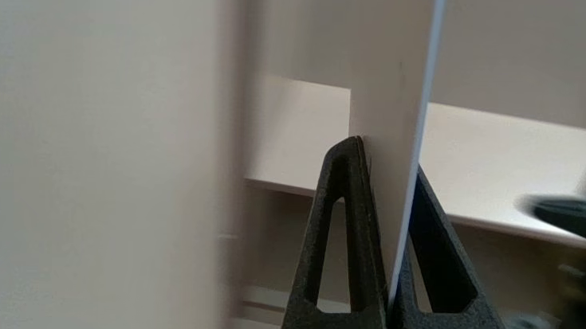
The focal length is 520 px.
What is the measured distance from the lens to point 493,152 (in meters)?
1.117

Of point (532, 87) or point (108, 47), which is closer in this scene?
point (108, 47)

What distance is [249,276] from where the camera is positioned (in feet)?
3.768

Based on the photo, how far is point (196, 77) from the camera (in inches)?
27.29

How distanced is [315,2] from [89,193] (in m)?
0.900

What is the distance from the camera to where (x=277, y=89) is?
1094 mm

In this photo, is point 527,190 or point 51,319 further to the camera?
point 527,190

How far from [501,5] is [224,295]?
863mm

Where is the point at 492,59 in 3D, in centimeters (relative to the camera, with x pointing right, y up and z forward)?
(46.7, 24.7, 119.7)

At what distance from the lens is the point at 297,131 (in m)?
1.122

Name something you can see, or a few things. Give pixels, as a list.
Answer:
- sign (395, 43)

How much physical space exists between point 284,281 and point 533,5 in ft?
2.720

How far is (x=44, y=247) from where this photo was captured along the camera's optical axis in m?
0.387

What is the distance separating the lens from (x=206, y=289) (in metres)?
0.911

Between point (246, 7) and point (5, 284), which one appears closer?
point (5, 284)

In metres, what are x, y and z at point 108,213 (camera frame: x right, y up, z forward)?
(-0.169, -0.045, 0.485)

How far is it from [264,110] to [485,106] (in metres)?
0.586

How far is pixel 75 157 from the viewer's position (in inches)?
16.33
